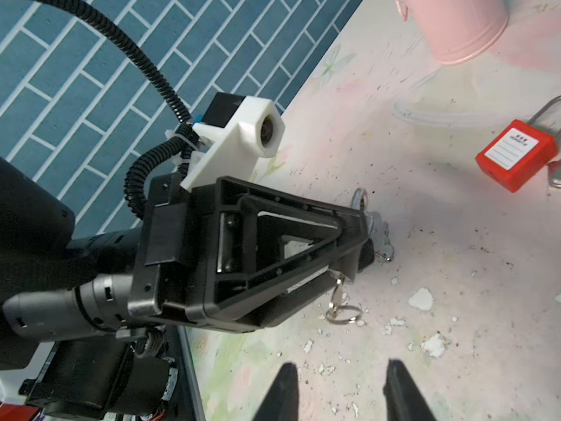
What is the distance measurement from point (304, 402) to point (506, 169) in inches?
10.11

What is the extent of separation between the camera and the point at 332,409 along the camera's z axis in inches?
10.54

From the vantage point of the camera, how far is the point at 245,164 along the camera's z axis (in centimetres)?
22.7

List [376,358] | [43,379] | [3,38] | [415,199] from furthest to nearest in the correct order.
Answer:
[3,38] > [43,379] > [415,199] > [376,358]

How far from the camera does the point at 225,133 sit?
209mm

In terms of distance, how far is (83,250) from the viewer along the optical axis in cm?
19.7

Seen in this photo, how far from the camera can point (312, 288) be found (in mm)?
184

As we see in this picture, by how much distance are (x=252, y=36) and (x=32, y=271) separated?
600mm

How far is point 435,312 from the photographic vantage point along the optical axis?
0.234 meters

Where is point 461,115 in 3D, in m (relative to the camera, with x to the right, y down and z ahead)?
(0.192, -0.094, 0.300)

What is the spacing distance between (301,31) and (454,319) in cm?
64.6

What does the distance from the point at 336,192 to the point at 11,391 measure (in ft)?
1.208

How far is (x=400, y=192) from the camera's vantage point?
31.7 centimetres

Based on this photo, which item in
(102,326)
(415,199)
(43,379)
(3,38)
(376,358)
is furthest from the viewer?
(3,38)

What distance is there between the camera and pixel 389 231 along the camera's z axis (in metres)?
0.305

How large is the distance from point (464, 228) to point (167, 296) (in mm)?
227

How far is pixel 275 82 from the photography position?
69.7 cm

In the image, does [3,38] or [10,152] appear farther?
[10,152]

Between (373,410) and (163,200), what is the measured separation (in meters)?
0.210

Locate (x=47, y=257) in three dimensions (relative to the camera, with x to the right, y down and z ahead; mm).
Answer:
(-111, 21, 179)

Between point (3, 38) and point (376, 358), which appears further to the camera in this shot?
point (3, 38)

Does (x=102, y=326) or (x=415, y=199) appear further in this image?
(x=415, y=199)

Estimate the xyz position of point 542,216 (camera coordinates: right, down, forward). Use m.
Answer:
(0.194, 0.004, 0.202)
